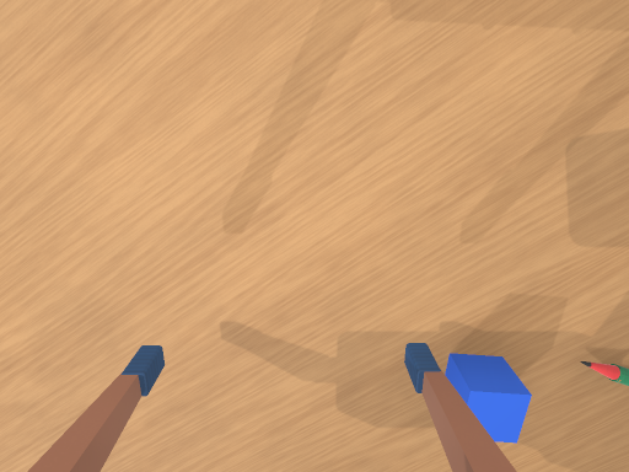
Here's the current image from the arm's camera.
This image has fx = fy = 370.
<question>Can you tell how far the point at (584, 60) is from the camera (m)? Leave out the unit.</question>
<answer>0.161</answer>
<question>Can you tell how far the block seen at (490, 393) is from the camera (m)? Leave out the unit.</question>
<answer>0.179</answer>
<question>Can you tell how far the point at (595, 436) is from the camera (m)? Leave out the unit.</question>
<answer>0.225</answer>
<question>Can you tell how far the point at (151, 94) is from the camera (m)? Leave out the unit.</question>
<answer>0.167</answer>
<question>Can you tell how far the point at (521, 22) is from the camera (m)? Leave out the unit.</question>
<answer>0.156</answer>
